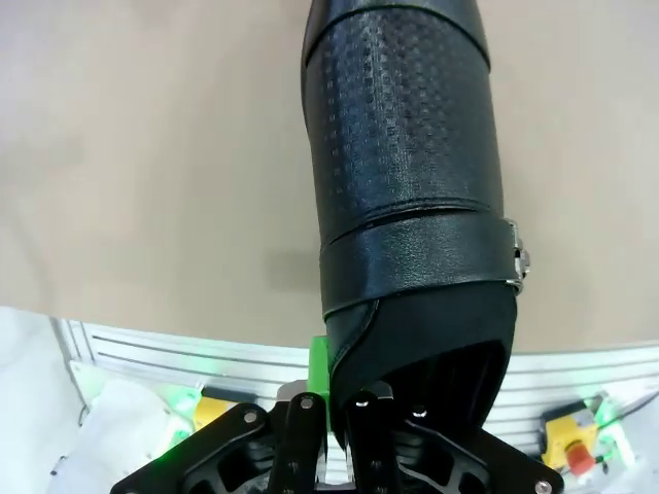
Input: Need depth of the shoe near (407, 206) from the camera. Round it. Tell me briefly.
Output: Looks like 10 cm.
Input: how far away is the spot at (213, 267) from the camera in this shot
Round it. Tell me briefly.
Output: Roughly 24 cm from the viewpoint.
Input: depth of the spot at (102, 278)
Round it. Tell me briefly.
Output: Approximately 26 cm.
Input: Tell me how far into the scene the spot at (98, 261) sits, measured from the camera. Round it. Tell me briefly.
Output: Around 25 cm.
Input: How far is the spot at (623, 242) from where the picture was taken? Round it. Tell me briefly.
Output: I'd estimate 21 cm.
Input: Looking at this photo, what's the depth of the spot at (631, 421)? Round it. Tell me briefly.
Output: About 40 cm from the camera.
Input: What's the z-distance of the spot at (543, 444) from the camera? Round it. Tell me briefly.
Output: Approximately 47 cm.
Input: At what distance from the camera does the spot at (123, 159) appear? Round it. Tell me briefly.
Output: 22 cm, roughly.
